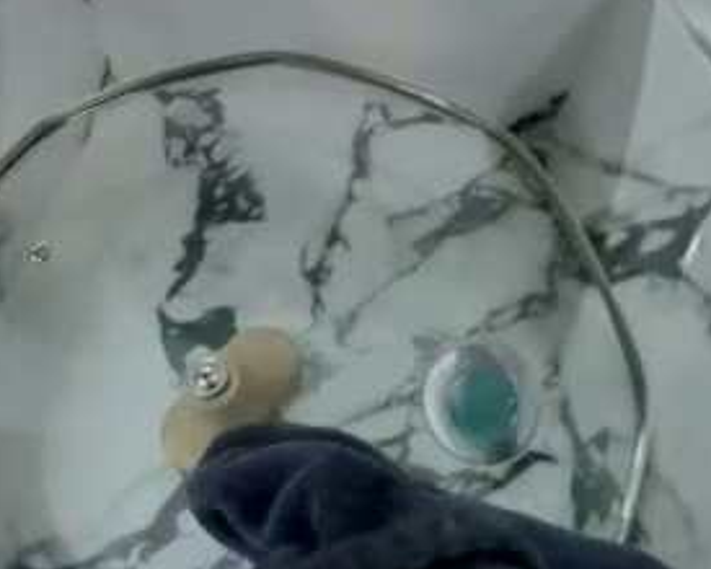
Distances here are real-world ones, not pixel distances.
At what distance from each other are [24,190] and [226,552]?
0.238m

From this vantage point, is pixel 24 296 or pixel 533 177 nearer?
pixel 24 296

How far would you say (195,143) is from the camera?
249 millimetres

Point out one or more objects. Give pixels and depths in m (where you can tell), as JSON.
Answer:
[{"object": "glass pot lid", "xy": [65, 280]}, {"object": "tan knob", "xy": [223, 389], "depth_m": 0.162}, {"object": "teal drain", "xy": [474, 399], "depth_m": 0.171}]

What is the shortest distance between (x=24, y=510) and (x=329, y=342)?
17.7 cm

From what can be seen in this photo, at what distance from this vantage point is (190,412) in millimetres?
161

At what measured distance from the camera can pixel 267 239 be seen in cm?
21.4

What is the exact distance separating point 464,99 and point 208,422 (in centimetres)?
25.2

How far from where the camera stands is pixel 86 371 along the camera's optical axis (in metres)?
0.173

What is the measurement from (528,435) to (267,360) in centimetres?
12.8

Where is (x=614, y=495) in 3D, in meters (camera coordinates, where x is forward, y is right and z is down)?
(0.111, 0.095, 0.072)

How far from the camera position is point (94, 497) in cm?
14.3

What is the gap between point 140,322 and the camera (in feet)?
0.614

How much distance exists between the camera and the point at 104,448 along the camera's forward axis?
15.5 centimetres

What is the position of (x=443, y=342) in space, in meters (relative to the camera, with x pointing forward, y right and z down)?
(0.186, 0.043, 0.027)

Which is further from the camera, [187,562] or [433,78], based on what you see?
[433,78]

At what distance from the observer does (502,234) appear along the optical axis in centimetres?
22.1

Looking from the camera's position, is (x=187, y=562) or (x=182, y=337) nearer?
(x=187, y=562)
